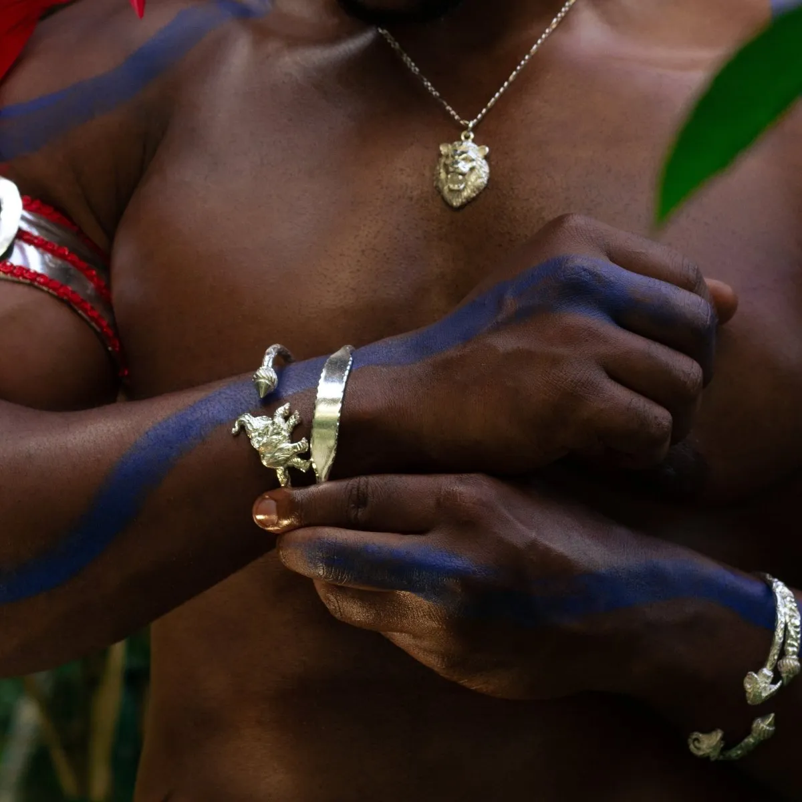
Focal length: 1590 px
**Tell me the distance between the camera and the gold pendant at 462,170. Reply in plain English.**
Estimated at 27.9 in.

**How far does the camera sit from the metal bracelet at 274,424? Reply in plain English.**
About 24.3 in.

**How far off is the hammered silver bangle at 329,412 from whoever took this picture? Reply in plain English.**
Roughly 24.3 in.

**Let me check the distance from the metal bracelet at 274,424 to the hammered silver bangle at 329,412. Reply in plain English.**
0.9 in

**Estimate the distance between the camera and the spot at 225,335. Reply in plain English.**
Estimated at 27.6 in.

